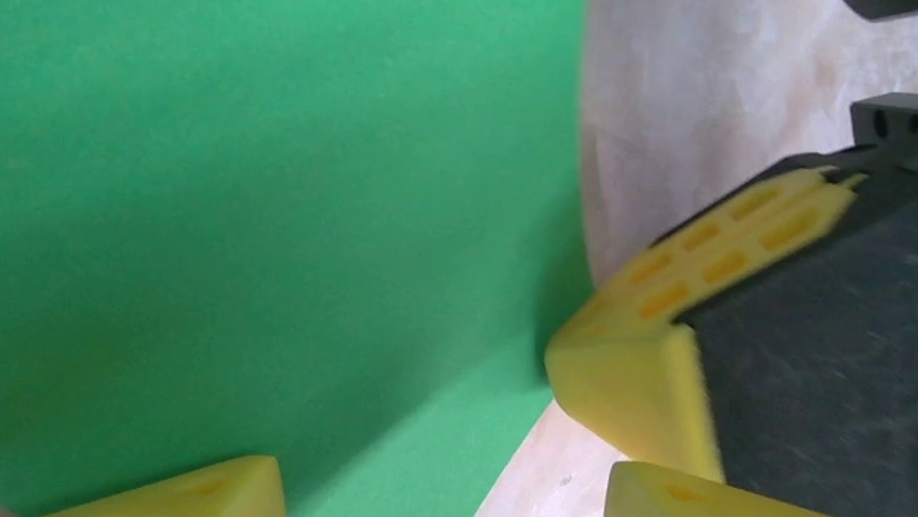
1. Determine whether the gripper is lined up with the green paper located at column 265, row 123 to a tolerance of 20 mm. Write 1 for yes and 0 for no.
0
